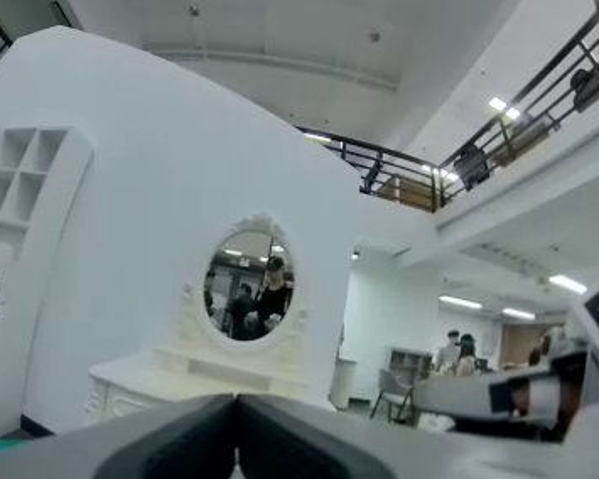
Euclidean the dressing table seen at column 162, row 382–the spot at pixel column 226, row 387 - 0.28 m
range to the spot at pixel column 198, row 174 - 1.34 m
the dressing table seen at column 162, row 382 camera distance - 0.75 m
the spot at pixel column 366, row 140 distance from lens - 5.80 m
